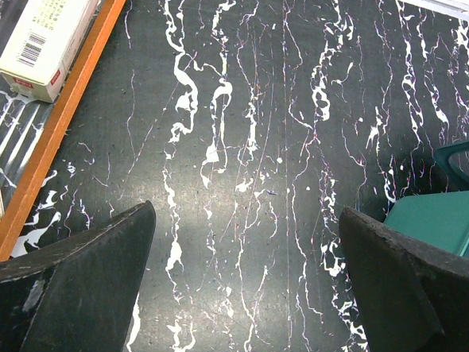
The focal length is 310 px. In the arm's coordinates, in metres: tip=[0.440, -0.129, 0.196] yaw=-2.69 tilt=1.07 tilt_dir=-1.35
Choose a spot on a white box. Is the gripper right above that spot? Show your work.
White box: at (48, 33)
Where the gripper would land: (179, 219)
Error right in the image ≈ -0.114 m
Error up in the image ≈ 0.138 m
Image right, in the arm's axes = (cos(yaw), sin(yaw)) = (cos(-2.69), sin(-2.69)) = (-0.900, -0.436)
Image up, in the arm's axes = (-sin(yaw), cos(yaw)) = (0.436, -0.900)
Move = error right × image right + error up × image up = -0.114 × (-0.900, -0.436) + 0.138 × (0.436, -0.900) = (0.163, -0.074) m
Goal = tip + move = (0.440, -0.129) + (0.163, -0.074) = (0.603, -0.203) m
Length of the move = √(0.163² + (-0.074)²) = 0.179 m
Lined up (within 0.02 m)? 0.179 ≥ 0.02, so no
